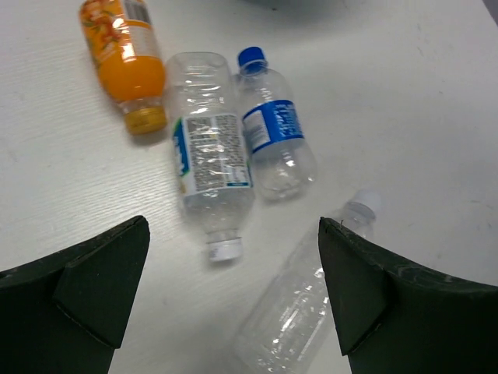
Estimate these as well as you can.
1. Exercise: find the lateral displacement from the fingertips to the orange bottle at (x=128, y=62). Answer in millimetres.
97 to the left
2. If the gripper were to line up with the plain crumpled bottle at (x=299, y=307), would it shift left or right?
right
3. Find the distance between the blue-capped bottle at (x=273, y=136) and the camera. Answer in millimetres. Just the number.
293
4. How far does the TCP still need to travel forward to reach the level of the plain crumpled bottle at (x=299, y=307), in millimetres? Just the number.
25
5. Must the jaws be moved left so they line up with the blue-capped bottle at (x=273, y=136)? Reply YES or NO.
NO
6. The orange bottle at (x=128, y=62) — depth, in millimetres? Just the number.
267
